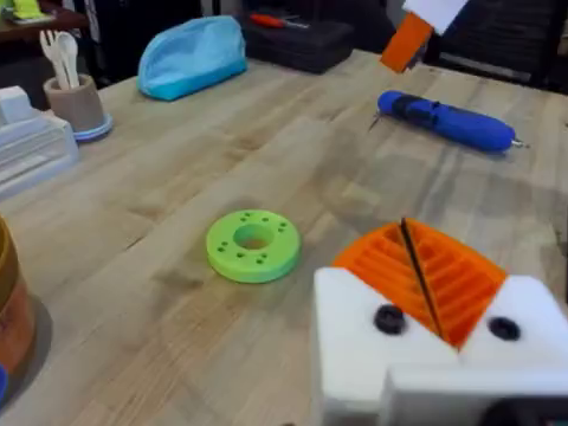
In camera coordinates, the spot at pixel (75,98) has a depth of 54 centimeters.
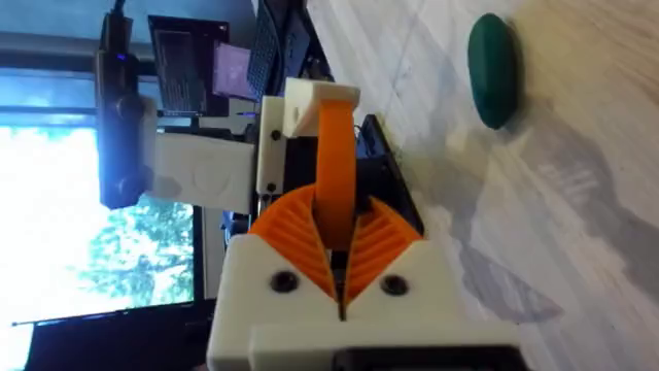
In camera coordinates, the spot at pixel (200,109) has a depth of 201 centimeters.
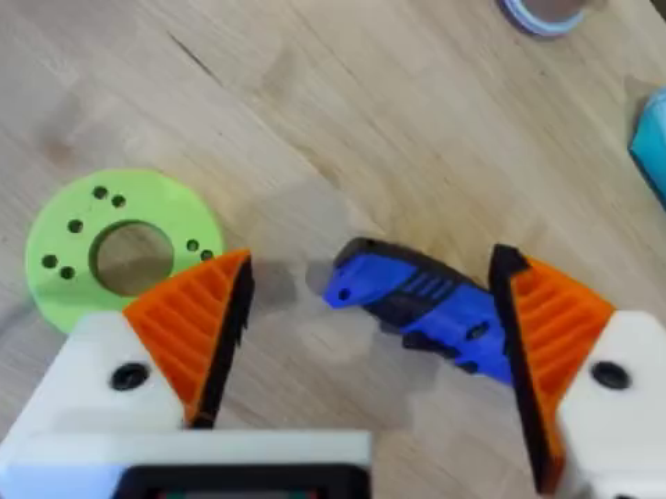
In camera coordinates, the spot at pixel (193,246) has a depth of 26 centimeters.
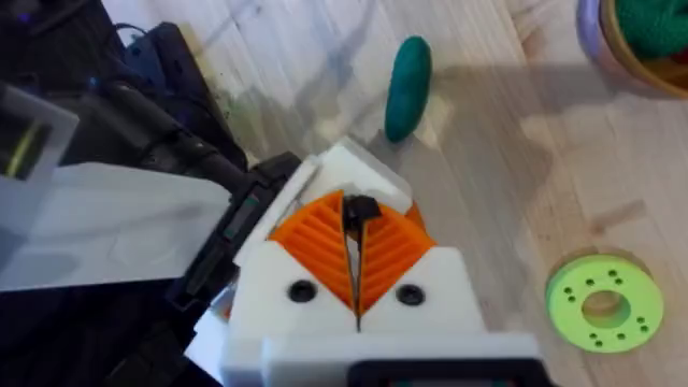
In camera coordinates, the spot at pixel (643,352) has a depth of 36 centimeters.
